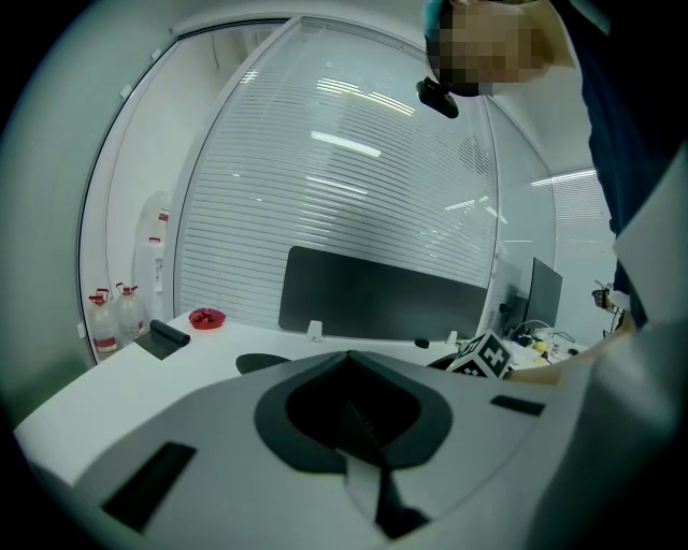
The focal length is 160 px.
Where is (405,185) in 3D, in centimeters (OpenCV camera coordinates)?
(20.8, -30.3, 49.2)

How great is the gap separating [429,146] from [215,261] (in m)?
0.85

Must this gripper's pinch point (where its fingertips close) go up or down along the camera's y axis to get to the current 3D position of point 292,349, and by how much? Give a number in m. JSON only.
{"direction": "down", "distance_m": 0.137}

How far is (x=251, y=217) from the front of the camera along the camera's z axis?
411 mm

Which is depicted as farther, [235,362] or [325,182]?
[325,182]

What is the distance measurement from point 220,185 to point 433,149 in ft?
2.51

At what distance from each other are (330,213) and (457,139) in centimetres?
70.9

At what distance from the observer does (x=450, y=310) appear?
0.54 metres

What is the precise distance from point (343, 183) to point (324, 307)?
1.225 feet

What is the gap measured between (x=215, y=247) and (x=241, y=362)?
13.06 inches

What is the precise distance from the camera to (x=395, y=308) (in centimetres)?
48.9

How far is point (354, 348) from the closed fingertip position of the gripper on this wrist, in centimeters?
37.2

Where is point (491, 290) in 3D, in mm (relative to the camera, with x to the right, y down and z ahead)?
(716, 79, 629)

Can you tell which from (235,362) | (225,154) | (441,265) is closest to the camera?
(235,362)

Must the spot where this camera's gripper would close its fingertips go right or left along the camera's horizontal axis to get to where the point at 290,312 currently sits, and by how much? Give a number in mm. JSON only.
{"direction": "left", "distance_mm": 156}

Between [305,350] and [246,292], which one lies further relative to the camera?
[246,292]

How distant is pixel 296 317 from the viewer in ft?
1.42

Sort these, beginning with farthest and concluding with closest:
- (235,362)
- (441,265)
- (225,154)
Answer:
1. (441,265)
2. (225,154)
3. (235,362)

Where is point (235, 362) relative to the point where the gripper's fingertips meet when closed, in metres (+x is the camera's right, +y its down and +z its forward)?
(-0.232, 0.129, 0.164)

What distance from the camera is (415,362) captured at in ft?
1.36

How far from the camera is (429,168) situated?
1.650 feet

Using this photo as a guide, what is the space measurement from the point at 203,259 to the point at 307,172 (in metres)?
0.41

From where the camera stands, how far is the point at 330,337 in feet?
1.54

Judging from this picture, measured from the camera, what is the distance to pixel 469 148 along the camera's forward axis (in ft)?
1.76

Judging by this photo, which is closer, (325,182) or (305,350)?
(305,350)

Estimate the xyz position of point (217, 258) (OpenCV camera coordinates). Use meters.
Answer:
(-0.371, -0.047, 0.404)

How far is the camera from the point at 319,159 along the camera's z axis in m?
0.43
